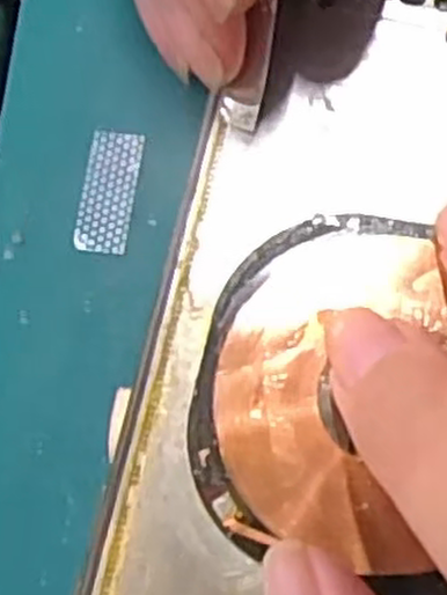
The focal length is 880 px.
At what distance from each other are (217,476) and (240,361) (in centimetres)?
1.6

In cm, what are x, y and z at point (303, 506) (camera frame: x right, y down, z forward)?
(1.1, 2.8, 11.6)

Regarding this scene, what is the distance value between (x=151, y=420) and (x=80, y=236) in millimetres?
34

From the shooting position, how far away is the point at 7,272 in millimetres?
140

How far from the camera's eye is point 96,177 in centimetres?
14.3

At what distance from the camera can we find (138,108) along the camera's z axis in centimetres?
14.6

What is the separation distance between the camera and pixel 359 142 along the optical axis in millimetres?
132

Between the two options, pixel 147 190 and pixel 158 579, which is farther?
pixel 147 190

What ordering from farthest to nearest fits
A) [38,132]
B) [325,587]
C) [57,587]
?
1. [38,132]
2. [57,587]
3. [325,587]

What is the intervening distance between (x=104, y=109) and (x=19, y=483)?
0.06 meters

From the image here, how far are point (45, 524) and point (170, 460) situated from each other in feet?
0.07

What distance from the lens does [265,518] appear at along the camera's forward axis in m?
0.12

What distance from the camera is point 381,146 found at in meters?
0.13

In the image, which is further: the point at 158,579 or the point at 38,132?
the point at 38,132

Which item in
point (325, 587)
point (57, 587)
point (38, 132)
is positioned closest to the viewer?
point (325, 587)

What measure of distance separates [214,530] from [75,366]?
3.4cm

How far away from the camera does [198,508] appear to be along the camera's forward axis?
0.389 ft

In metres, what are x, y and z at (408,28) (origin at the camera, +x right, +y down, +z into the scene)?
(0.029, -0.042, 0.136)

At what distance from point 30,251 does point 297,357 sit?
0.151 ft

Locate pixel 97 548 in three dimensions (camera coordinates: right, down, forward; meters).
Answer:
(-0.017, 0.034, 0.120)

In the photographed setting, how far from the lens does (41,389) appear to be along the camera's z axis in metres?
0.13

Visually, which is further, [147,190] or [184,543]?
[147,190]

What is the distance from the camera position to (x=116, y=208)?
0.14 meters
